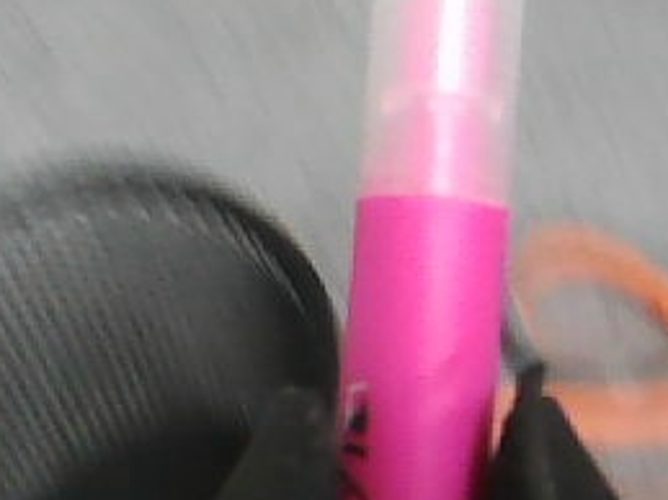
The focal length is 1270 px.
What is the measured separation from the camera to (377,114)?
11.1 centimetres

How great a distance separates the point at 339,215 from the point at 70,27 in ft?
0.373

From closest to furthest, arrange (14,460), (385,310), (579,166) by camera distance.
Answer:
1. (385,310)
2. (14,460)
3. (579,166)

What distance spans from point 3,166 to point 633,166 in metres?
0.179

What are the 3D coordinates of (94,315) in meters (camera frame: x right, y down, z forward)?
(-0.045, 0.012, 0.244)

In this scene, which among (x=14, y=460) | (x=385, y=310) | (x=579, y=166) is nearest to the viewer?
(x=385, y=310)

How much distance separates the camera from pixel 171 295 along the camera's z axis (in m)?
0.245

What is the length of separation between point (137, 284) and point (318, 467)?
0.151 meters

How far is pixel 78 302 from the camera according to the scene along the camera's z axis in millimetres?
243

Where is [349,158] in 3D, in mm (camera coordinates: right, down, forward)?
(4, -26, 363)

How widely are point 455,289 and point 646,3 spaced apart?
0.307m

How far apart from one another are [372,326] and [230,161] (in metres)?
0.264

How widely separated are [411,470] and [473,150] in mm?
27

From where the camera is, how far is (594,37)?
381mm

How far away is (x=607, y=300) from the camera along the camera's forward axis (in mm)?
327

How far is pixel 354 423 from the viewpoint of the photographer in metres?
0.105

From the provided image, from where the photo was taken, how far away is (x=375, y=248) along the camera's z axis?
0.107 meters

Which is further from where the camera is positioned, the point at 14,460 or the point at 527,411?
the point at 14,460

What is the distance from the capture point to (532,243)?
1.114ft

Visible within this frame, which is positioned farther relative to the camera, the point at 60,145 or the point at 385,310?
the point at 60,145

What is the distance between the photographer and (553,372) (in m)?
0.317

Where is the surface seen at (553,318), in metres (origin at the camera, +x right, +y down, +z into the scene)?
(0.056, 0.018, 0.326)

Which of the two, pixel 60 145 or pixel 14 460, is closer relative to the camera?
pixel 14 460
